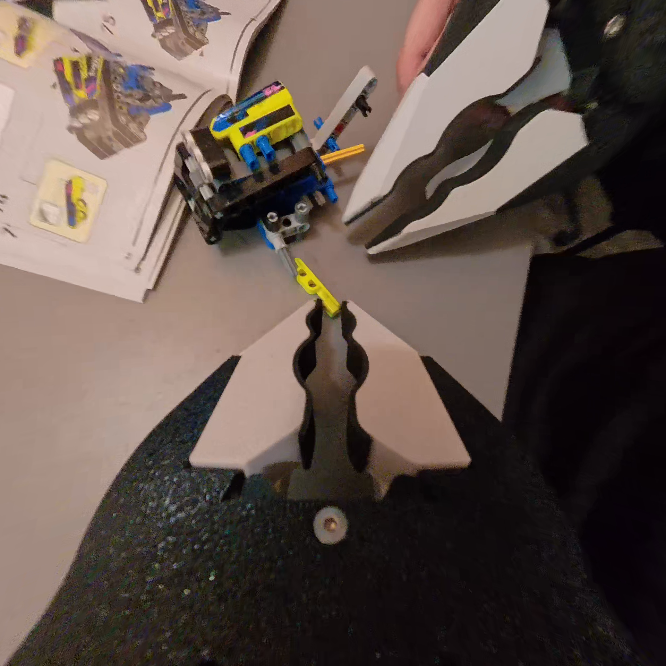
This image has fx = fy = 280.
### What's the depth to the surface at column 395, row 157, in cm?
12.1

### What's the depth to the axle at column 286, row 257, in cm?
14.5

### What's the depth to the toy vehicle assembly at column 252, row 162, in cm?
11.9

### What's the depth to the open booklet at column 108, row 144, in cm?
13.3

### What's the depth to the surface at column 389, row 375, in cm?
8.9

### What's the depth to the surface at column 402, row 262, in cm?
17.2

